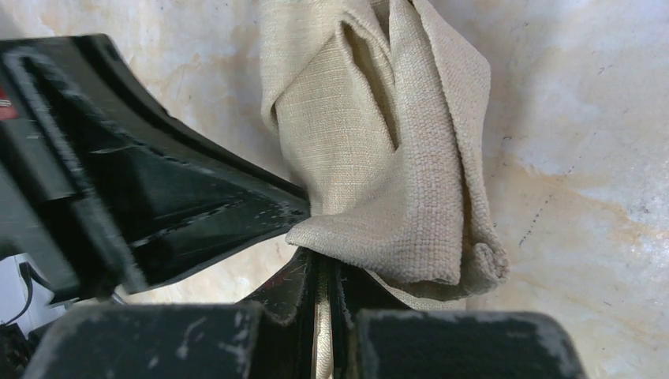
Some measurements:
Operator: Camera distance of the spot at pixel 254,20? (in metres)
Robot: 0.178 m.
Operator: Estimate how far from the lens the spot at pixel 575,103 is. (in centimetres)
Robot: 11.4 cm.
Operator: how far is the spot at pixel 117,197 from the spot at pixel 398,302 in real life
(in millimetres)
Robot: 115 mm.
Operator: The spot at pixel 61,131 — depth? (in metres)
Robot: 0.109 m.
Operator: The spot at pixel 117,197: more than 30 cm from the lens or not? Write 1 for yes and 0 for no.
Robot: 0
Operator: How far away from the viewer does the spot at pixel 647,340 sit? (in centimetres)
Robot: 12.0 cm.
